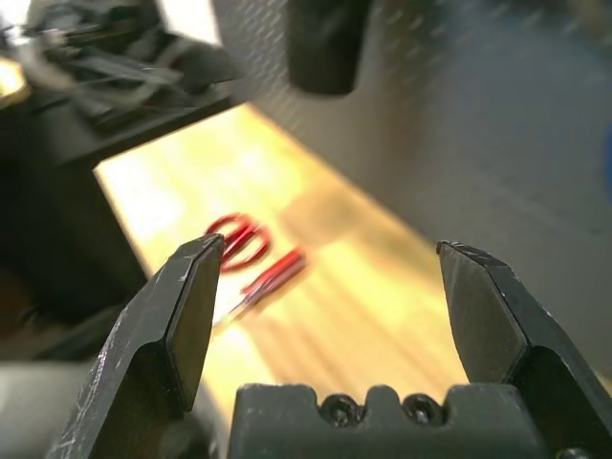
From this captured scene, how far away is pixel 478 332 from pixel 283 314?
0.324m

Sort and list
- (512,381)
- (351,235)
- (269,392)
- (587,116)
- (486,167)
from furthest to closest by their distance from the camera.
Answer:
(351,235) → (486,167) → (587,116) → (512,381) → (269,392)

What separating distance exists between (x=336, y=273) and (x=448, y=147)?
0.181 meters

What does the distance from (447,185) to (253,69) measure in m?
0.410

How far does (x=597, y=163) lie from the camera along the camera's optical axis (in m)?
0.252

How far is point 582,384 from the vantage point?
0.068 m

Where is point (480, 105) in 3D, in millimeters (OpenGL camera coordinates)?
(149, 102, -308)

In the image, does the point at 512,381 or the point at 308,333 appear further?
the point at 308,333

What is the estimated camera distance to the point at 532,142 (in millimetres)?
285

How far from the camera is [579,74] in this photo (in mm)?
237

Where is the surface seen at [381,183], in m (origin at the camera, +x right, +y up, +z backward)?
(0.106, 0.061, -0.482)

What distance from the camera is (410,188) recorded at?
1.434 feet

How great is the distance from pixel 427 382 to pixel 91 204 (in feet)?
2.708

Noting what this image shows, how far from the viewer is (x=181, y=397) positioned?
0.088 m

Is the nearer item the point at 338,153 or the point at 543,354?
the point at 543,354

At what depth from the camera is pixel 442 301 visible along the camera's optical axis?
0.399m

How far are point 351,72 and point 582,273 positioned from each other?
0.246 metres

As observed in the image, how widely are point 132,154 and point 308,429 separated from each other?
0.689m

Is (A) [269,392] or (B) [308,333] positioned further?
(B) [308,333]

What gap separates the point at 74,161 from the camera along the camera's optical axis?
85.2 centimetres

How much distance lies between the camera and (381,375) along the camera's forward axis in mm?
353

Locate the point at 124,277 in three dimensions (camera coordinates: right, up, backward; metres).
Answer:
(-0.448, -0.121, -0.989)

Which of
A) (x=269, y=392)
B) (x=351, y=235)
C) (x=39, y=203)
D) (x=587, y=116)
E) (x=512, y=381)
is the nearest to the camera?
(x=269, y=392)
